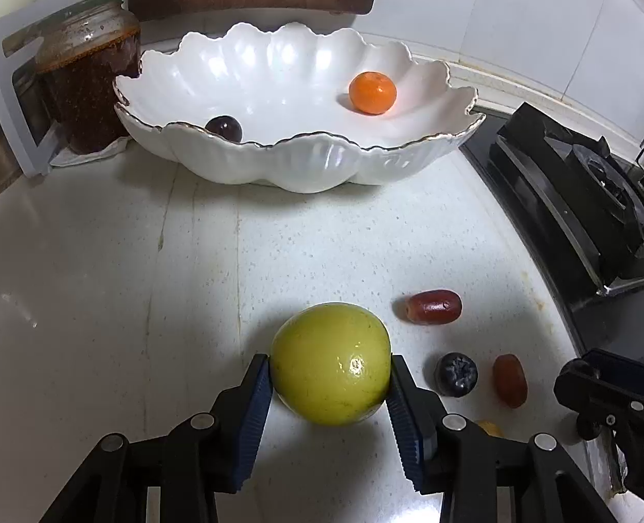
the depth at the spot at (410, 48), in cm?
The camera is 34.3 cm from the spot at (410, 48).
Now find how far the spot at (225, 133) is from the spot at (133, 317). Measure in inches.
Approximately 5.4 in.
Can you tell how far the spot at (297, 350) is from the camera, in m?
It's roughly 0.101 m from the lens.
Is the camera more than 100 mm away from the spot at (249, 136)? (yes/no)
yes
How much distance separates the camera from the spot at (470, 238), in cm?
The camera is 20.3 cm from the spot at (470, 238).
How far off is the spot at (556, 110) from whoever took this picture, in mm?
Roughly 410 mm.
